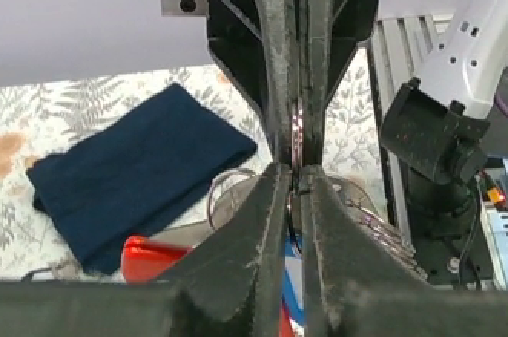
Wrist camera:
* **length estimate for the dark navy cloth at 135,175:** 216 mm.
